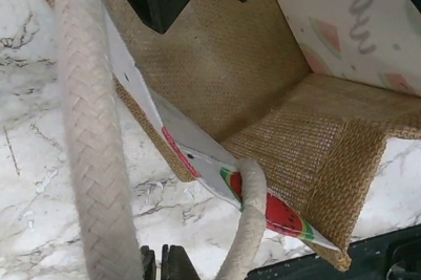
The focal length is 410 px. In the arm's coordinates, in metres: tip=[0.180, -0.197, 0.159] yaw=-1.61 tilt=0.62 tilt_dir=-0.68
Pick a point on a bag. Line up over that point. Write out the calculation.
Bag: pixel (260, 82)
Spot straight below the gripper: (80, 153)
Gap right in the picture ≈ 0.132 m
Gap up in the picture ≈ 0.041 m
Picture right, in the arm's axes = (cos(yaw), sin(yaw)) = (cos(-1.61), sin(-1.61)) = (-0.039, -0.999)
Picture up, in the arm's axes = (-sin(yaw), cos(yaw)) = (0.999, -0.039)
Move = gap right × picture right + gap up × picture up = 0.132 × (-0.039, -0.999) + 0.041 × (0.999, -0.039) = (0.036, -0.133) m
Target = tip + move = (0.180, -0.197) + (0.036, -0.133) = (0.216, -0.330) m
Distance to move = √(0.036² + (-0.133)²) = 0.138 m
Lined up before the move (within 0.02 m)? 0.138 ≥ 0.02, so no
